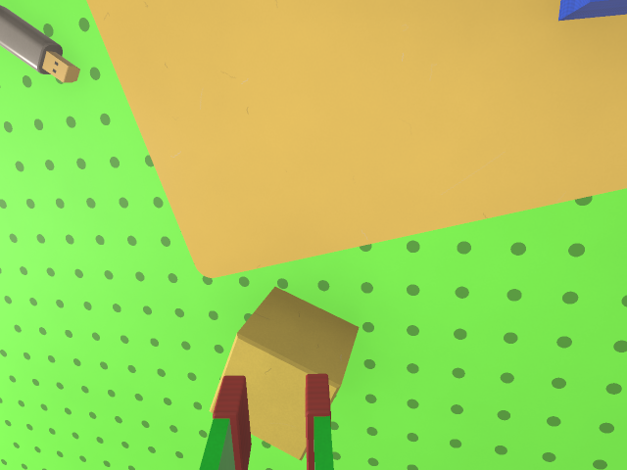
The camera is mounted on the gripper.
Q: So how far away from us is the plug at x=34, y=47 in this picture in centimetres? Number only.
A: 17.4
Q: What depth does the camera see the block at x=283, y=364 at in centimetres? Number only.
A: 15.1
Q: depth of point x=518, y=150
(in centimetres) Number only.
A: 14.7
Q: camera to point x=217, y=161 distance pls
(in centimetres) Number only.
A: 18.0
Q: Find the distance between point x=280, y=17 and the camera. (in centimetres) Number only.
A: 15.4
